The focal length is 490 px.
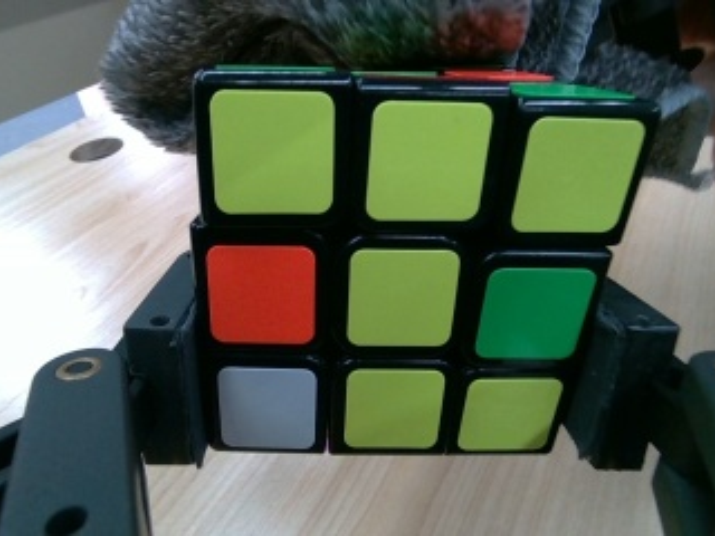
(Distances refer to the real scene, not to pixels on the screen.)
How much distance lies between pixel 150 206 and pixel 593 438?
1.112ft

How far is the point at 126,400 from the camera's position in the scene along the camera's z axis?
0.205 ft

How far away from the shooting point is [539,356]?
0.083 m

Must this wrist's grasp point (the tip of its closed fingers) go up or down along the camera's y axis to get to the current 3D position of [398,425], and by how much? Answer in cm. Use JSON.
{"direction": "down", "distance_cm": 2.6}

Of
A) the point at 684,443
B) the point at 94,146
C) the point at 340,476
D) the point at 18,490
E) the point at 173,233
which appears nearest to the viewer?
the point at 18,490

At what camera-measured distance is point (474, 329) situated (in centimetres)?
8.1

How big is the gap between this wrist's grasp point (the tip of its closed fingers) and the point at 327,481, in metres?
0.112

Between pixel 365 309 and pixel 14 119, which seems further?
pixel 14 119

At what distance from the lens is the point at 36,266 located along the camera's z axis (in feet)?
0.988

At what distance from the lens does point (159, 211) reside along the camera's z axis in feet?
1.132

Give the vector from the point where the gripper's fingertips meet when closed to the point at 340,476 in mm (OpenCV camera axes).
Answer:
(-9, 80, 77)

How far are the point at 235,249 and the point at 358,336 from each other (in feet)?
0.081

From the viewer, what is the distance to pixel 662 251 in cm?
28.5

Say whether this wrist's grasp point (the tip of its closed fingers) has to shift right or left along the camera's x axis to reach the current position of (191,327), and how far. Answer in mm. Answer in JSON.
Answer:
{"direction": "left", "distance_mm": 29}

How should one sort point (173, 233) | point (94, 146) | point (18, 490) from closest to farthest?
point (18, 490) < point (173, 233) < point (94, 146)

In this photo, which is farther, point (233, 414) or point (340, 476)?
point (340, 476)

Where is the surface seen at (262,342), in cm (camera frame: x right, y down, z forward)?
(-1.6, 1.2, 8.0)

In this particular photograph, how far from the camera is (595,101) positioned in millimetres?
68

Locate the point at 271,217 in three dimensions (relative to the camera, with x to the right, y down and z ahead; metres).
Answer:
(-0.013, -0.008, 0.072)

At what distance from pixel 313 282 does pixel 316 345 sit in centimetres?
1.2

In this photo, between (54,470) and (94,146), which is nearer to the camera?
(54,470)

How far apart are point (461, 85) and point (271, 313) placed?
44 millimetres

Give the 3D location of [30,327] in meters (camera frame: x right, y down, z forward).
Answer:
(-0.184, 0.033, 0.259)

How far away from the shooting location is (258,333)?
0.260 feet

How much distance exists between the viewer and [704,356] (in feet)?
0.243

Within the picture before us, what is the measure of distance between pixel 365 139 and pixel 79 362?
54 millimetres

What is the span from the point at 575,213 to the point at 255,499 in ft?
0.532
